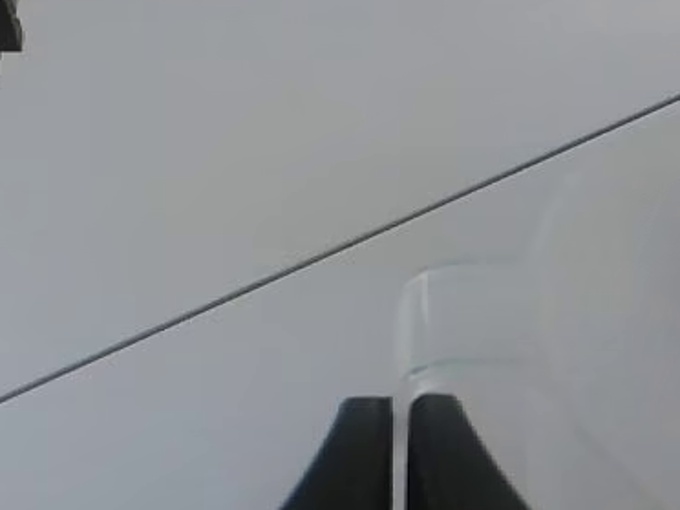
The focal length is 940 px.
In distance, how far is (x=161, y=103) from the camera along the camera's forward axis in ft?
1.619

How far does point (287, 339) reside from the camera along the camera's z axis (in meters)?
0.445

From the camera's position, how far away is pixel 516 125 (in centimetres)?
47.6

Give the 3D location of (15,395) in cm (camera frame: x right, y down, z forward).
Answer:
(-14.4, 6.3, 43.8)

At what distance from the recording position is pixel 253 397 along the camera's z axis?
1.432ft

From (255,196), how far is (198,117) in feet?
0.180

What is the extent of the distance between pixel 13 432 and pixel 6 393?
17 millimetres

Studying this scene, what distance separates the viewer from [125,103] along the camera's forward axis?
0.495 meters

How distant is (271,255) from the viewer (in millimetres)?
457

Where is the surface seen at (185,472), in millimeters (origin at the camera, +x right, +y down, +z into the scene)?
(-68, 96, 426)

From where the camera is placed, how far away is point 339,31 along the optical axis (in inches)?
19.83

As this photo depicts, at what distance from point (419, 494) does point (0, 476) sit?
37.1 centimetres

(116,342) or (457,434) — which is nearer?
(457,434)

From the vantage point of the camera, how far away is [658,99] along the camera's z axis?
476 millimetres

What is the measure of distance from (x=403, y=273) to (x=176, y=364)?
0.371ft

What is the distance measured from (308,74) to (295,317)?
133 millimetres

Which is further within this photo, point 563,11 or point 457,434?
point 563,11

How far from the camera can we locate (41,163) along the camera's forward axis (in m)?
0.483

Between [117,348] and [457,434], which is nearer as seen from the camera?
[457,434]

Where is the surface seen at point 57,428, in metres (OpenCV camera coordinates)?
(-0.124, 0.077, 0.433)

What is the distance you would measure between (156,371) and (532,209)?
0.634 ft
